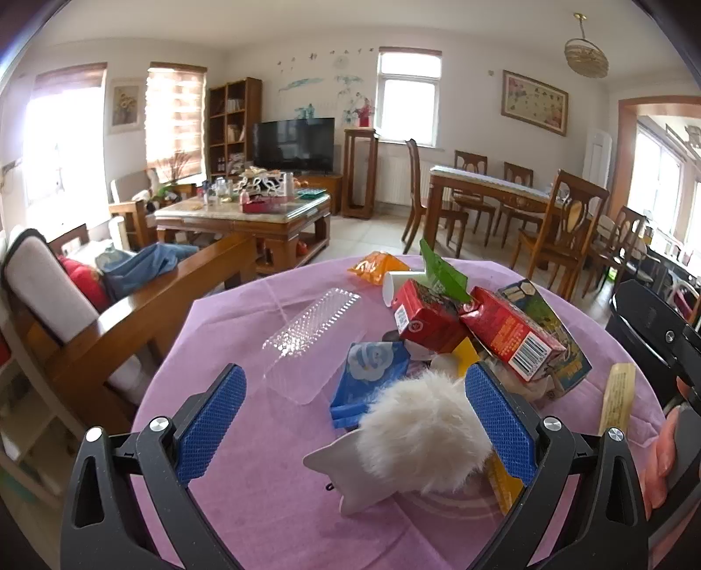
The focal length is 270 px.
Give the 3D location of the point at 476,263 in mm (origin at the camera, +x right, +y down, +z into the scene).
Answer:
(236, -59, 470)

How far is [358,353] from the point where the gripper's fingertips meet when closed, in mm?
112

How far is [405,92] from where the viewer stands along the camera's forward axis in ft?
8.837

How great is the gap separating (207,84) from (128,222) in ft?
8.736

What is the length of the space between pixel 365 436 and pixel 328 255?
2.131 metres

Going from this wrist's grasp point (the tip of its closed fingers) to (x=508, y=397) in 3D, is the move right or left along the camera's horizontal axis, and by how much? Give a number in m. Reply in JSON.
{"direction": "right", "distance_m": 0.056}

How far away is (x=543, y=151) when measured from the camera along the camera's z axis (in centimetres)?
240.5

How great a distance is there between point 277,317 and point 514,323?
0.836 feet

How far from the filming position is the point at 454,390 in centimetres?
14.4

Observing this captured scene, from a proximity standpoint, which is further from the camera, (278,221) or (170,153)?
(170,153)

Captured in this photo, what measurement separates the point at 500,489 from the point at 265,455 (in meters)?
0.176

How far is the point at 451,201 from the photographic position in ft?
7.994

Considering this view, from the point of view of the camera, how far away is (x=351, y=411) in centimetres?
20.2

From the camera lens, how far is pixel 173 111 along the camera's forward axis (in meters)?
2.548

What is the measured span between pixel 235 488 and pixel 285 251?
1703 millimetres

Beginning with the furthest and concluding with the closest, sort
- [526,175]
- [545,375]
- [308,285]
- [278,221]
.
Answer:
[526,175]
[278,221]
[308,285]
[545,375]

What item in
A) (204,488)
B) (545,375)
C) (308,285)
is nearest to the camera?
(204,488)

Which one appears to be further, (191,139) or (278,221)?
(191,139)

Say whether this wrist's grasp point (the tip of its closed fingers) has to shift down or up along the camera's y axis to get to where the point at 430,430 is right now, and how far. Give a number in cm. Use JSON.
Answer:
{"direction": "down", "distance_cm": 3.7}

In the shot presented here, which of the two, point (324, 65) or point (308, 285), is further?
point (324, 65)

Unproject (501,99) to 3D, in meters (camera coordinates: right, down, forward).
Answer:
(1.857, -2.401, 2.288)

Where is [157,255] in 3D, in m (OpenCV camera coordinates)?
(-0.650, -0.131, 0.736)

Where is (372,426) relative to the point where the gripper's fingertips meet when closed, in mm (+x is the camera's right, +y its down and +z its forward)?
(12, 39, 9)

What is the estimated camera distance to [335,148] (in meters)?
3.152

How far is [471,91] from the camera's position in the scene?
2381 millimetres

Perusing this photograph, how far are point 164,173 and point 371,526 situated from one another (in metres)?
4.160

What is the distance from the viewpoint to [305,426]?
0.642 feet
